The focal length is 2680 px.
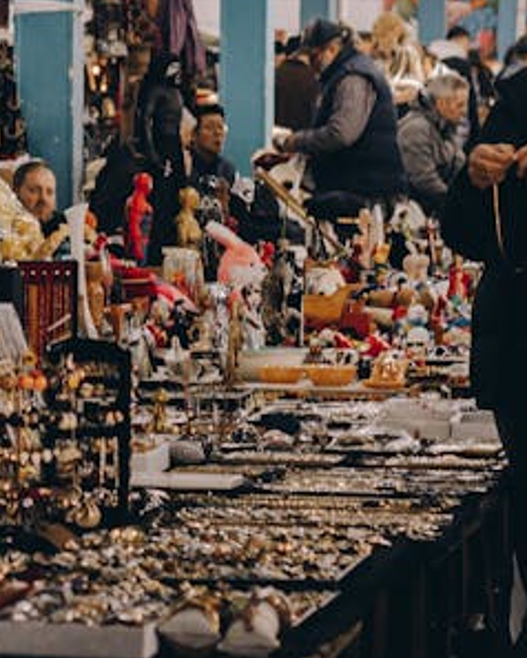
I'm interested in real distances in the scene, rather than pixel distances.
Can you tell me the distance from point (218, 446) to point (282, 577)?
1644 mm

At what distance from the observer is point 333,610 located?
4.32 metres

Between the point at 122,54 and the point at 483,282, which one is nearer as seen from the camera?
the point at 483,282

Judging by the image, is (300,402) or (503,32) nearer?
(300,402)

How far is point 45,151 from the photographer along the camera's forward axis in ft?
32.5

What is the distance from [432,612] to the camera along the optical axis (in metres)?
5.52

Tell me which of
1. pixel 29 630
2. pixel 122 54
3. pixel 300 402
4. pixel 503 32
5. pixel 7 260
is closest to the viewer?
pixel 29 630

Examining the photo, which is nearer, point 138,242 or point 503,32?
point 138,242

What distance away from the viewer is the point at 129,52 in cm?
1035

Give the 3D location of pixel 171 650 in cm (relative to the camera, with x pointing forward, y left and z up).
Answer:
(394, 13, -47)

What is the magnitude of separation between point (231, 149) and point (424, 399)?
7.46m

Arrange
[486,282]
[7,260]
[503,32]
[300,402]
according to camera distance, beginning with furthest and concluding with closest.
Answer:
[503,32] > [300,402] > [7,260] > [486,282]

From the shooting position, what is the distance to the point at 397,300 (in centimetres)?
904

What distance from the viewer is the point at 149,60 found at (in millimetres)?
10392

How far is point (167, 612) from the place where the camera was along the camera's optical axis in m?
4.11

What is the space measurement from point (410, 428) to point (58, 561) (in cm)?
216

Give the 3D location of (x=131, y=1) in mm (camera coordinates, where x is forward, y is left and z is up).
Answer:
(10342, 511, 1270)

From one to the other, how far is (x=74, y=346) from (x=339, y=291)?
12.6 feet

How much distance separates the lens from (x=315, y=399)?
7192 millimetres

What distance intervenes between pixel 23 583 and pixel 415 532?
1.09 metres

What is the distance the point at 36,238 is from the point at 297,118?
9.04 meters

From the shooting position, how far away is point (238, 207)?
9.93 metres

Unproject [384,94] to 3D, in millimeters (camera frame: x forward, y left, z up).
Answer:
(10759, -486, 944)
